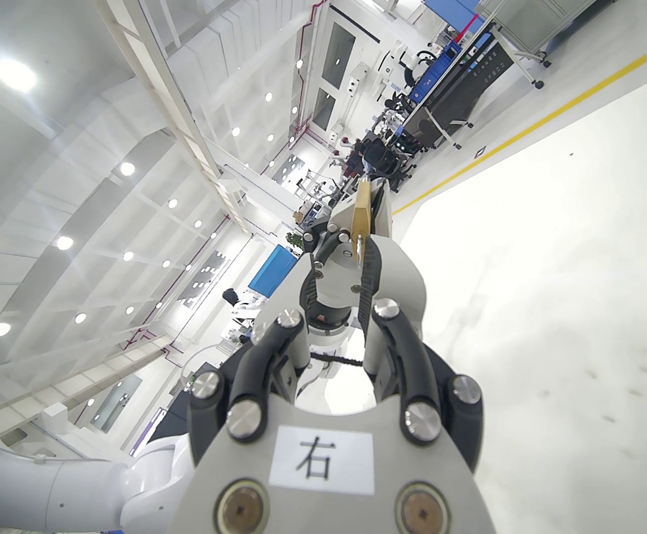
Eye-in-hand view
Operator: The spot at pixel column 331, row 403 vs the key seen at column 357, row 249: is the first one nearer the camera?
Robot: No.
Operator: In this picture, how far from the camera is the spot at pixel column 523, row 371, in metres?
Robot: 0.22m.
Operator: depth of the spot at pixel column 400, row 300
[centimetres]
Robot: 9cm.
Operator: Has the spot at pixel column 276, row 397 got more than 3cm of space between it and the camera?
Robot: Yes.
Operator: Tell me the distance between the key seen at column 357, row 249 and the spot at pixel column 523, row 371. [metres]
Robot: 0.21m.
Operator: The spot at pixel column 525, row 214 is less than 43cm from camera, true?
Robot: Yes.
